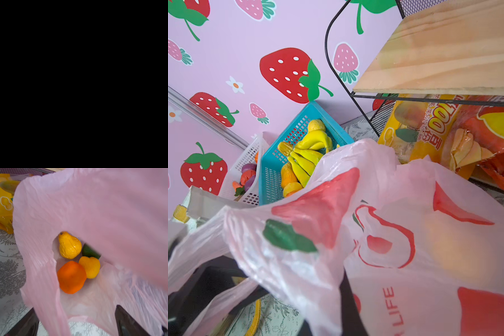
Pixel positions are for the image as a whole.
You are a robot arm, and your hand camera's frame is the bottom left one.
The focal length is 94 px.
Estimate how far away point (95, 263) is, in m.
0.25
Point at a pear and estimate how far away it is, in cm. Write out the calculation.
Pixel: (69, 245)
Edge pixels: (59, 246), (81, 244)
Size in the image = √((81 − 59)² + (246 − 244)²) = 22 px
Actual size ≈ 6.0 cm
Depth = focal length × actual size / size in the image = 94 × 6.0 / 22 = 25.6 cm
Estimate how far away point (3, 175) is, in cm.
24.6
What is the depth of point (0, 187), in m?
0.23
